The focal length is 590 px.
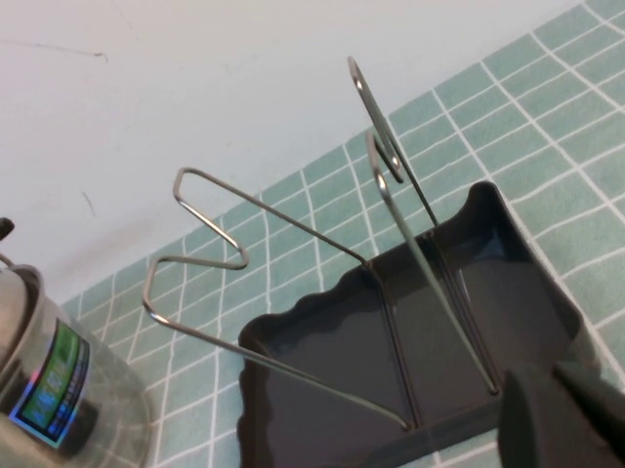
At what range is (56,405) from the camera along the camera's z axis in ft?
1.140

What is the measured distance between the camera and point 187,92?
56.1cm

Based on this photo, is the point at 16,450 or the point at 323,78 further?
the point at 323,78

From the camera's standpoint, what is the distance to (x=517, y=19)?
53.6 cm

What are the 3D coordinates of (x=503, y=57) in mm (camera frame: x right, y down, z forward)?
(174, -172, 538)

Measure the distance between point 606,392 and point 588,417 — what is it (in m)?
0.010

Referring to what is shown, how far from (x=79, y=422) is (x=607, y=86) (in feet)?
1.423

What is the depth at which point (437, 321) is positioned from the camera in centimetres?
37.8

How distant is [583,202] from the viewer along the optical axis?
1.256ft

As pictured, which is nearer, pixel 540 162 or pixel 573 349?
pixel 573 349

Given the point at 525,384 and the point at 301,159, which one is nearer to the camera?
the point at 525,384

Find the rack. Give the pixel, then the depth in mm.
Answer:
(391, 362), 374 mm

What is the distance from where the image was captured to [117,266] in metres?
0.683

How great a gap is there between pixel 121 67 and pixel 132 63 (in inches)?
0.42

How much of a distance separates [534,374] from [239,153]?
52.3cm

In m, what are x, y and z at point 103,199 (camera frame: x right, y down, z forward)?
(-0.218, -0.050, 0.626)

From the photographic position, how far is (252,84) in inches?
22.09

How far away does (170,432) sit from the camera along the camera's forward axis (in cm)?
43.5
